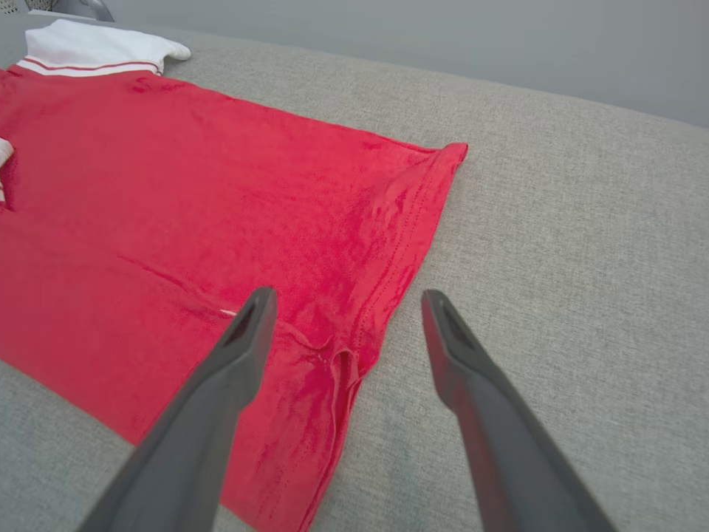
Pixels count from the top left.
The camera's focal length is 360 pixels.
How much is the distance from the garment at <158, 199> to the point at <363, 23>?
a: 42.3 cm
b: 63.6 cm

a

Does the camera see the garment at <158, 199> from a shorter distance than the point at <32, 365>?
a: Yes
b: No

b

What depth would a depth sensor at the camera report for the point at <363, 23>?
a: 155.1 cm
b: 88.6 cm
c: 50.7 cm
d: 29.0 cm

c

